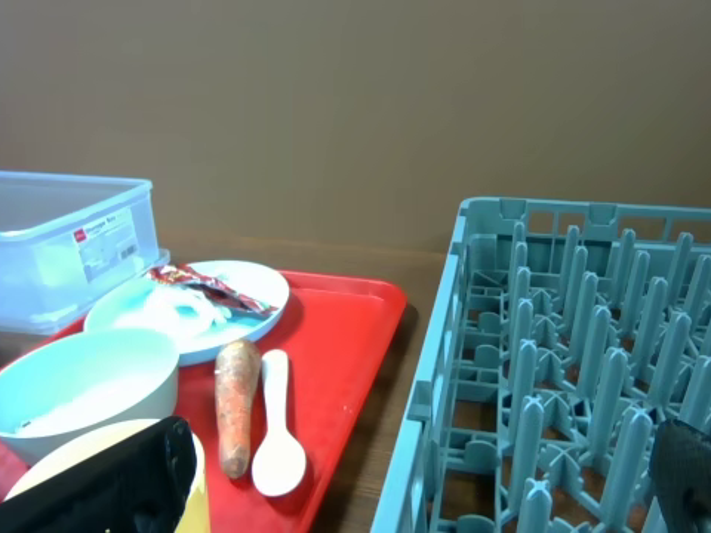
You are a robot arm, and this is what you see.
**Question:** Suppose the image is cut in two down the middle and only the right piece is saved. Is the carrot in the saved piece?
**Answer:** no

**Question:** Suppose a camera move to centre the pale blue bowl at (117, 357) is too large. Which side of centre will the pale blue bowl at (117, 357) end up on, right or left?
**Answer:** right

**Question:** Measuring sideways from the carrot, which edge of the frame, left or right, could a ruler reach in the shortest distance?
**Answer:** left

